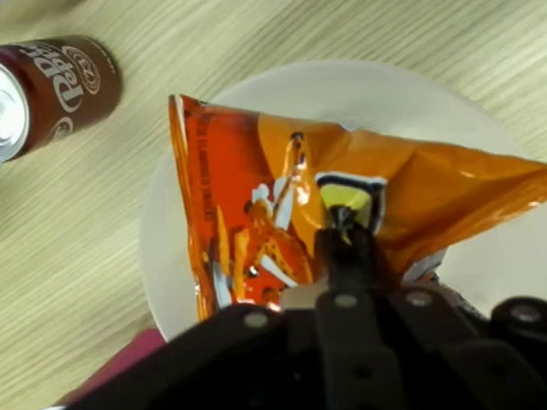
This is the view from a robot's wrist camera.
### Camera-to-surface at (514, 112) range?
The camera sees the surface at (514, 112) at a depth of 35.6 centimetres.

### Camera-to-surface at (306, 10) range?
The camera sees the surface at (306, 10) at a depth of 36.0 centimetres.

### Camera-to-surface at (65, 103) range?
The camera sees the surface at (65, 103) at a depth of 32.7 centimetres.

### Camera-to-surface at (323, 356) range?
The camera sees the surface at (323, 356) at a depth of 10.0 centimetres.

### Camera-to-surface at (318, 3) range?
The camera sees the surface at (318, 3) at a depth of 35.8 centimetres.

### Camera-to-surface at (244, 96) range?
The camera sees the surface at (244, 96) at a depth of 29.6 centimetres.

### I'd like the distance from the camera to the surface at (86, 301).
The surface at (86, 301) appears at a camera distance of 45.2 centimetres.

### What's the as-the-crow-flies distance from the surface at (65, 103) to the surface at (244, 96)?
The vector from the surface at (65, 103) to the surface at (244, 96) has a length of 9.9 centimetres.

